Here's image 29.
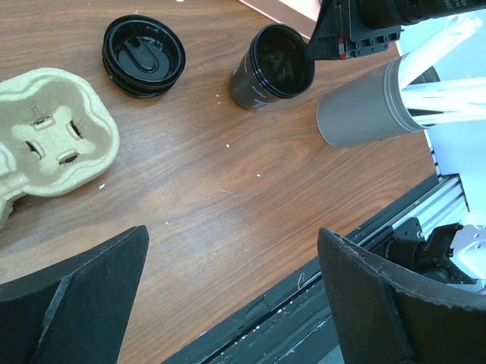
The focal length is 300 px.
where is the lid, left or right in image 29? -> left
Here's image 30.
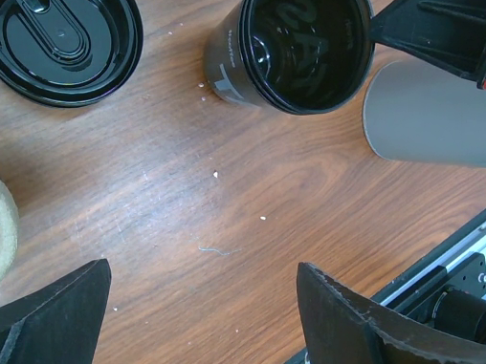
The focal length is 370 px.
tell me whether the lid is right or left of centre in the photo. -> left
